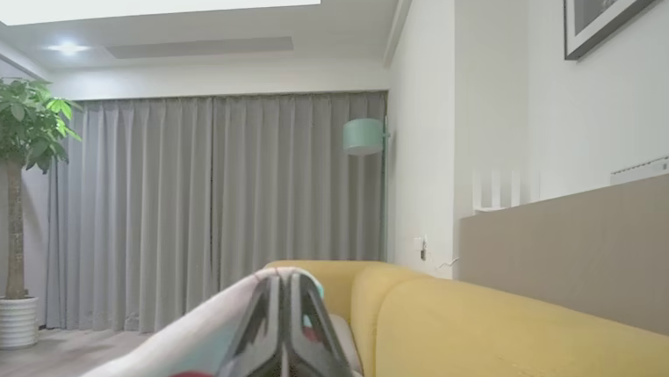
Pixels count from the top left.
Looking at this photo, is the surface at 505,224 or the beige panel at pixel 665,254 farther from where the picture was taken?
Between the surface at 505,224 and the beige panel at pixel 665,254, the one lying at greater depth is the surface at 505,224.
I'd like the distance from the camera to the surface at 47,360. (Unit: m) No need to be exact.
The camera sees the surface at 47,360 at a depth of 2.6 m.
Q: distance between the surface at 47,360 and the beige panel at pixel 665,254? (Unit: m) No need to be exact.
Measured in 3D, the distance from the surface at 47,360 to the beige panel at pixel 665,254 is 3.2 m.
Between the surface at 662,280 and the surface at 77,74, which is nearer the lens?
Looking at the surface at 77,74 and the surface at 662,280, what sits nearer the lens is the surface at 662,280.
